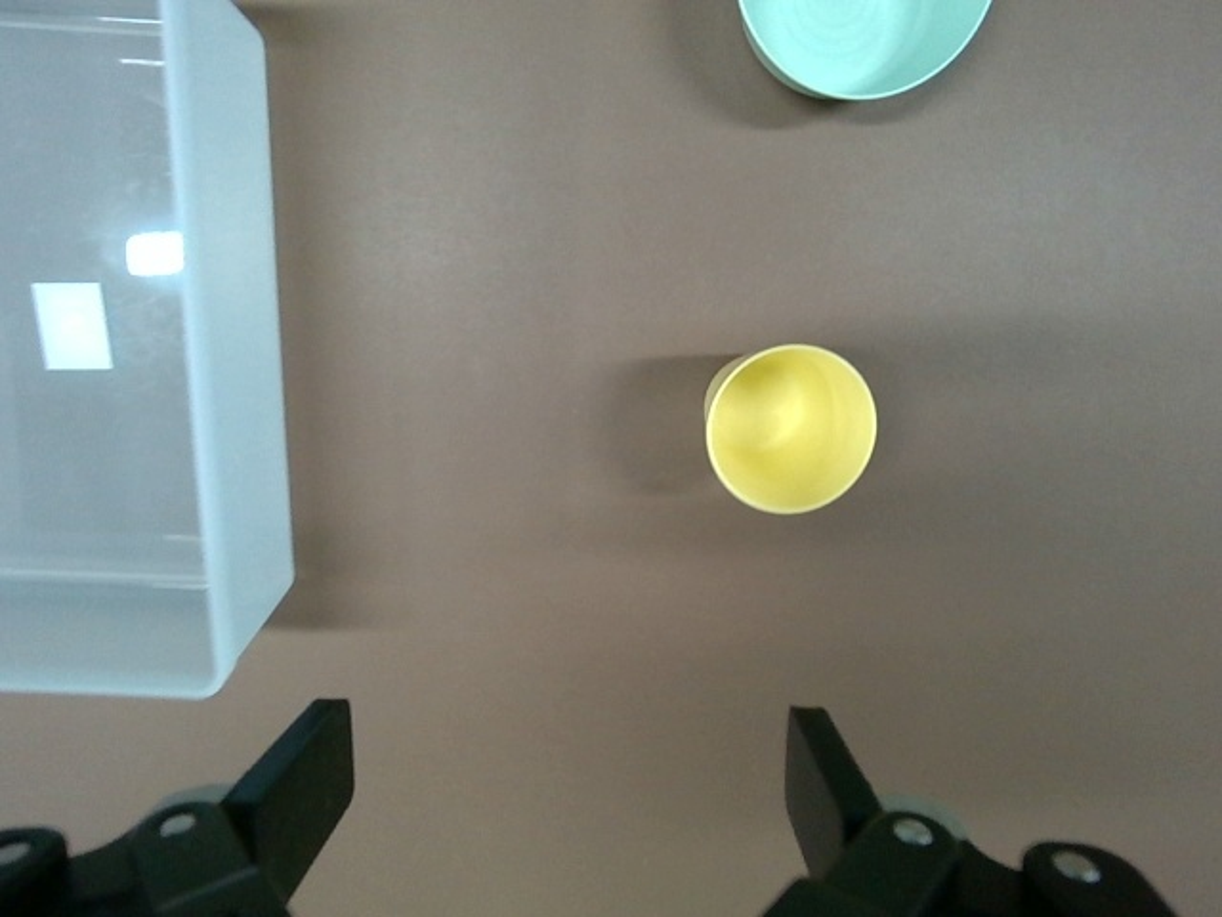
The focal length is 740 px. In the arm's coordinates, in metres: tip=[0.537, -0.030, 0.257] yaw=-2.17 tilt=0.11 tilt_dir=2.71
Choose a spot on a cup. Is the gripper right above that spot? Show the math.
Cup: pixel (791, 428)
Where the gripper would land: (590, 490)
Gap right in the picture ≈ 0.112 m
Gap up in the picture ≈ 0.033 m
Picture right, in the arm's axes = (cos(yaw), sin(yaw)) = (cos(-2.17), sin(-2.17)) = (-0.564, -0.826)
Picture up, in the arm's axes = (-sin(yaw), cos(yaw)) = (0.826, -0.564)
Move = gap right × picture right + gap up × picture up = 0.112 × (-0.564, -0.826) + 0.033 × (0.826, -0.564) = (-0.036, -0.111) m
Goal = tip + move = (0.537, -0.030) + (-0.036, -0.111) = (0.501, -0.141) m
Distance to move = √((-0.036)² + (-0.111)²) = 0.117 m
Lined up (within 0.02 m)? 0.117 ≥ 0.02, so no
